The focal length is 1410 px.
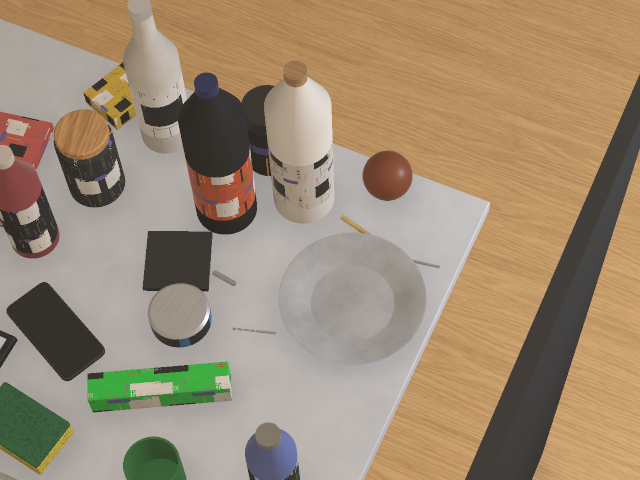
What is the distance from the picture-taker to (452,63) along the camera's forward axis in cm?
318.6

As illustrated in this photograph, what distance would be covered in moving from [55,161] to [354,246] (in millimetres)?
466

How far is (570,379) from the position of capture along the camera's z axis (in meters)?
2.80

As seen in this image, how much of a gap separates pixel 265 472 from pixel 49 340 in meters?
0.41

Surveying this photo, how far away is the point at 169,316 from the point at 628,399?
3.983 feet

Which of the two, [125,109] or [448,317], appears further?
[448,317]

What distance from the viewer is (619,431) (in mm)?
2748

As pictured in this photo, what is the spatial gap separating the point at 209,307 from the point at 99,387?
7.28 inches

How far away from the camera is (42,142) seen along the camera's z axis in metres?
2.07

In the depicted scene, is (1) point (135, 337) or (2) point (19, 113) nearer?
(1) point (135, 337)

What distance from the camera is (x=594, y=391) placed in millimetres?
2790

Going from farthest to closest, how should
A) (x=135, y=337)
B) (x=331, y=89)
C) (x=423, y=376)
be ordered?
(x=331, y=89) > (x=423, y=376) > (x=135, y=337)

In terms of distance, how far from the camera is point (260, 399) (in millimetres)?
1880

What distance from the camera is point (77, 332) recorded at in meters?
1.93

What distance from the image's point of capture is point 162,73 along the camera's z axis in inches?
75.20

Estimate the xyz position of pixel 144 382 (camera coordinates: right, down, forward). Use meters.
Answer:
(-0.231, 0.188, 1.850)

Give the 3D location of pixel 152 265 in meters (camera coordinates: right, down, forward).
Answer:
(-0.235, 0.036, 1.975)

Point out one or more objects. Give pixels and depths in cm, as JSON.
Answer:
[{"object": "plate", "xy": [352, 298], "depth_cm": 194.5}, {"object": "sponge", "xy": [30, 429], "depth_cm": 183.3}]
